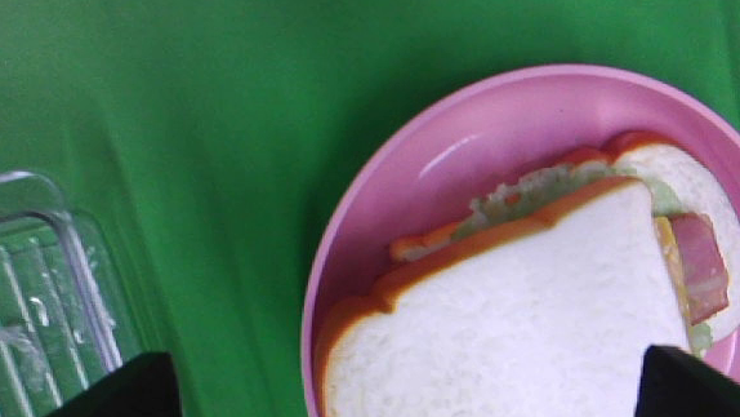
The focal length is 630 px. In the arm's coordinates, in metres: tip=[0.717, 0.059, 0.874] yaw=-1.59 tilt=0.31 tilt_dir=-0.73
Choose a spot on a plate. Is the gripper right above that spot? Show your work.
Plate: at (500, 128)
Where the gripper would land: (336, 271)
Offset right in the image ~ 0.066 m
Offset up in the image ~ 0.053 m
Image right, in the arm's axes = (cos(yaw), sin(yaw)) = (cos(-1.59), sin(-1.59)) = (-0.019, -1.000)
Image up, in the arm's axes = (-sin(yaw), cos(yaw)) = (1.000, -0.019)
Move = offset right * image right + offset up * image up = 0.066 * (-0.019, -1.000) + 0.053 * (1.000, -0.019) = (0.052, -0.067) m
New position = tip + move = (0.717, 0.059) + (0.052, -0.067) = (0.769, -0.008) m
Length of the move = sqrt(0.052**2 + (-0.067)**2) = 0.085 m
Lined up (within 0.02 m)? 0.085 >= 0.02, so no
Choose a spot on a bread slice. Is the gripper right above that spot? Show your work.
Bread slice: at (480, 380)
Where the gripper would land: (336, 271)
Offset right in the image ~ 0.048 m
Offset up in the image ~ -0.034 m
Image right, in the arm's axes = (cos(yaw), sin(yaw)) = (cos(-1.59), sin(-1.59)) = (-0.019, -1.000)
Image up, in the arm's axes = (-sin(yaw), cos(yaw)) = (1.000, -0.019)
Move = offset right * image right + offset up * image up = 0.048 * (-0.019, -1.000) + (-0.034) * (1.000, -0.019) = (-0.035, -0.047) m
New position = tip + move = (0.717, 0.059) + (-0.035, -0.047) = (0.682, 0.012) m
Length of the move = sqrt((-0.035)**2 + (-0.047)**2) = 0.059 m
Lined up (within 0.02 m)? 0.059 >= 0.02, so no
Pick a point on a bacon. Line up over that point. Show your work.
Bacon: at (703, 266)
Where the gripper would land: (336, 271)
Offset right in the image ~ 0.142 m
Offset up in the image ~ 0.002 m
Image right, in the arm's axes = (cos(yaw), sin(yaw)) = (cos(-1.59), sin(-1.59)) = (-0.019, -1.000)
Image up, in the arm's axes = (-sin(yaw), cos(yaw)) = (1.000, -0.019)
Move = offset right * image right + offset up * image up = 0.142 * (-0.019, -1.000) + 0.002 * (1.000, -0.019) = (-0.001, -0.142) m
New position = tip + move = (0.717, 0.059) + (-0.001, -0.142) = (0.716, -0.083) m
Length of the move = sqrt((-0.001)**2 + (-0.142)**2) = 0.142 m
Lined up before the move (within 0.02 m)? 0.142 >= 0.02, so no
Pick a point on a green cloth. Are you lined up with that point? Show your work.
Green cloth: at (205, 93)
Where the gripper would land: (336, 271)
Offset right in the image ~ -0.046 m
Offset up in the image ~ 0.063 m
Image right, in the arm's axes = (cos(yaw), sin(yaw)) = (cos(-1.59), sin(-1.59)) = (-0.019, -1.000)
Image up, in the arm's axes = (-sin(yaw), cos(yaw)) = (1.000, -0.019)
Move = offset right * image right + offset up * image up = -0.046 * (-0.019, -1.000) + 0.063 * (1.000, -0.019) = (0.064, 0.045) m
New position = tip + move = (0.717, 0.059) + (0.064, 0.045) = (0.781, 0.104) m
Length of the move = sqrt(0.064**2 + 0.045**2) = 0.078 m
Lined up (within 0.02 m)? 0.078 >= 0.02, so no
